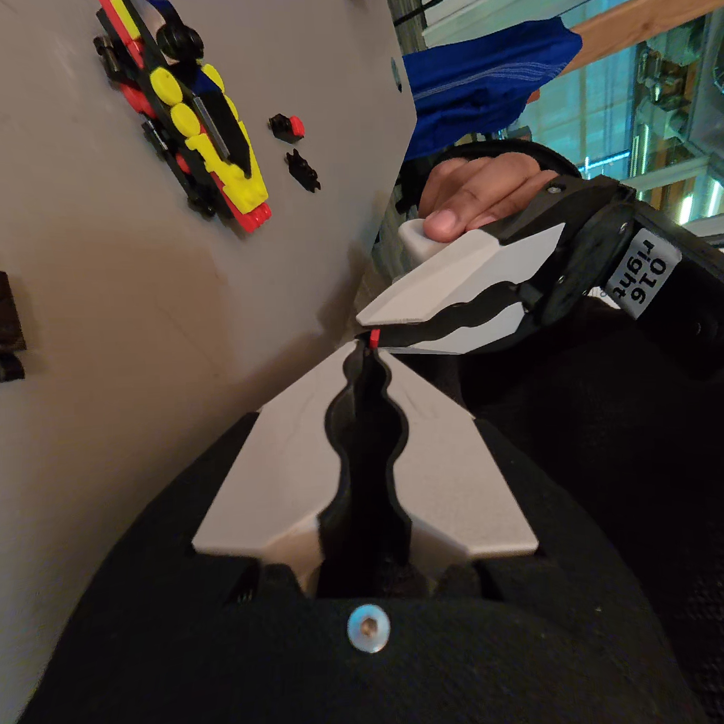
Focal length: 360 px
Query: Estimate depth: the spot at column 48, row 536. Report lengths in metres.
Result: 0.078
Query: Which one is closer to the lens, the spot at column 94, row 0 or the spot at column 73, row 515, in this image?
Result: spot at column 73, row 515
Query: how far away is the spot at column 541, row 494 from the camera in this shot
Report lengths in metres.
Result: 0.071
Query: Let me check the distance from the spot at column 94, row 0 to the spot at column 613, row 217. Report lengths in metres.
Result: 0.211
